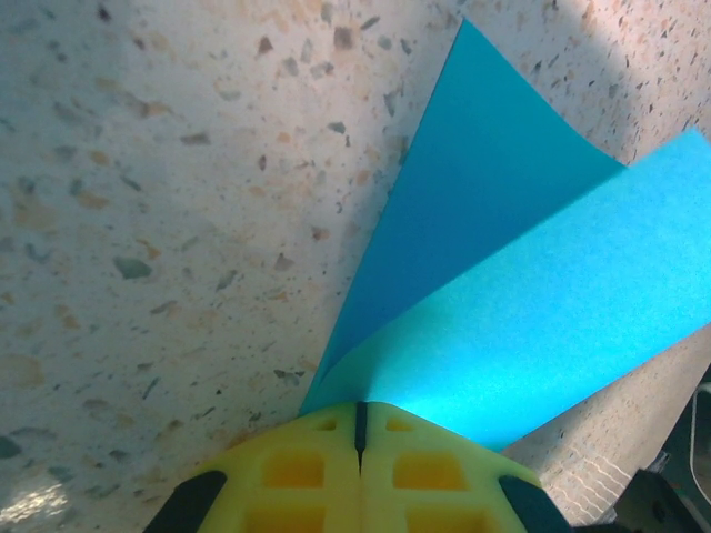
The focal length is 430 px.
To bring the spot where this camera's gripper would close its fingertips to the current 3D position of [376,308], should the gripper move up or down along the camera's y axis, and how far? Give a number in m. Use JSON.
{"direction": "up", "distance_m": 0.026}

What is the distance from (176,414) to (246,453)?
1.2 centimetres

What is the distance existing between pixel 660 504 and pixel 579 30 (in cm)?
16.5

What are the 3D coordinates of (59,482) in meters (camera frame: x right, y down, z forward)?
(-0.040, 0.030, 0.058)

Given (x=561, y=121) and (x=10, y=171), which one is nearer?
(x=10, y=171)

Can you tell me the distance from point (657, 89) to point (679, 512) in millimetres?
143

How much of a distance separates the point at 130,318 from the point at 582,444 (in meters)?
0.260

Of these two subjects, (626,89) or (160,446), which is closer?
(160,446)

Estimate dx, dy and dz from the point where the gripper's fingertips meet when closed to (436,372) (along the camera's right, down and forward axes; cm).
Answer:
(1.8, -0.9, 1.0)

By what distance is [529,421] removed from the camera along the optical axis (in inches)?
5.73

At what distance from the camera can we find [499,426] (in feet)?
0.447

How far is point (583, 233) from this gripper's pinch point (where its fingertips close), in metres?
0.075

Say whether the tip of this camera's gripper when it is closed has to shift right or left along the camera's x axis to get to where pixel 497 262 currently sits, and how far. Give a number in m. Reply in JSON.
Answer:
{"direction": "right", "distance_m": 0.031}

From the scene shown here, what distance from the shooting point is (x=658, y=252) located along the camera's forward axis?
0.129 meters

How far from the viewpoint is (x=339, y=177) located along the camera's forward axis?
0.219 ft

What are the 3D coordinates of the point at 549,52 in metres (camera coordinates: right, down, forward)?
(0.039, -0.043, 0.086)

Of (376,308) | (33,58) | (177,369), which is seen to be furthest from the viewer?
(376,308)

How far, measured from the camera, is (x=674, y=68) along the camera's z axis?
124 millimetres

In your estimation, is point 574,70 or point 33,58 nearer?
point 33,58

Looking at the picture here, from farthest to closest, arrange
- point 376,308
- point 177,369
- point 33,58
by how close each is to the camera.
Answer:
point 376,308 → point 177,369 → point 33,58

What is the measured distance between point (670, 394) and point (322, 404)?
1.352 ft

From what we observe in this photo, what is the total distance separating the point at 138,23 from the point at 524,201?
0.081 metres

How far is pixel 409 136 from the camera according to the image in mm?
72

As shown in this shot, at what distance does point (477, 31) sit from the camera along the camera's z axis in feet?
0.236

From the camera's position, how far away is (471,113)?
0.256 ft

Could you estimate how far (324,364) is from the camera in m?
0.082

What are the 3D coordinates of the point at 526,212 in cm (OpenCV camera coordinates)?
(3.9, -1.2, 9.8)
